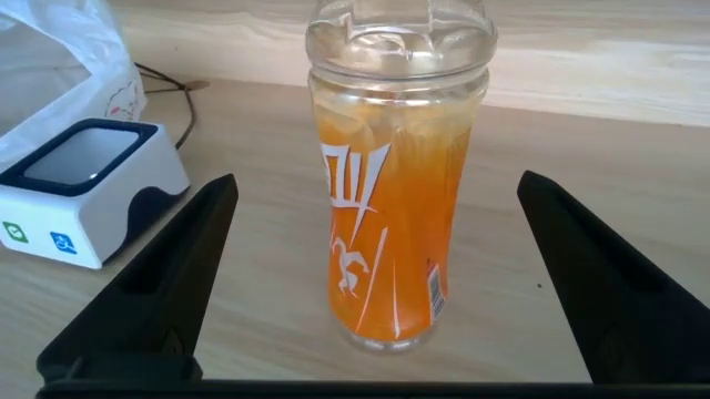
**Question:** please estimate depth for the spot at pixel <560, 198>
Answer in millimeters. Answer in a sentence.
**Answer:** It's about 102 mm away.

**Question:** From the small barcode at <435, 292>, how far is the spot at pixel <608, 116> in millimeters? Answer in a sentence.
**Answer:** It's about 379 mm.

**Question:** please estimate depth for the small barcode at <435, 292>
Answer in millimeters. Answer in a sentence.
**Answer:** It's about 183 mm away.

